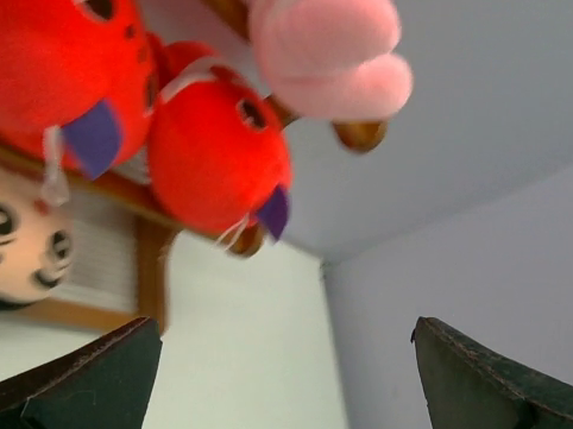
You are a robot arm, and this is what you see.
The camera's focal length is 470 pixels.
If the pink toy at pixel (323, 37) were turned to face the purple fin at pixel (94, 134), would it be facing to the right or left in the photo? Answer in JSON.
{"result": "left"}
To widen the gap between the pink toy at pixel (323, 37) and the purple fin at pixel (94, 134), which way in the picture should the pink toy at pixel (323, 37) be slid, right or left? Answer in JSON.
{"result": "right"}
